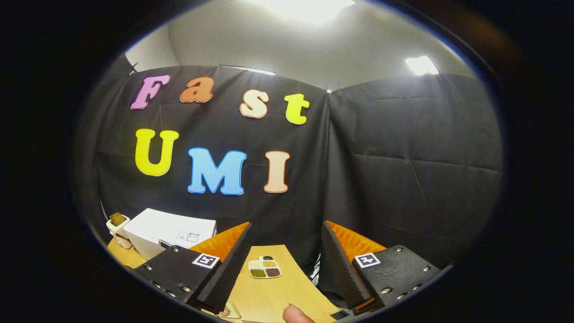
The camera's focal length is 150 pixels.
Camera-to-booth wall located at (403, 157) range (millimetres)?
537 millimetres
Point (298, 272) and point (300, 253): how much farther off is the second one (millimetres)?
393 millimetres
Which is farther out, point (286, 159) or point (368, 235)?
point (286, 159)
Estimate the distance from the camera to point (282, 177). Report lengths in millimetres.
902 millimetres
How much extra depth does point (284, 195) have over point (176, 205) (millimetres)?
294 millimetres
What's the straight distance from point (368, 235) over to the booth wall located at (403, 157) (millimetres)?
519 millimetres
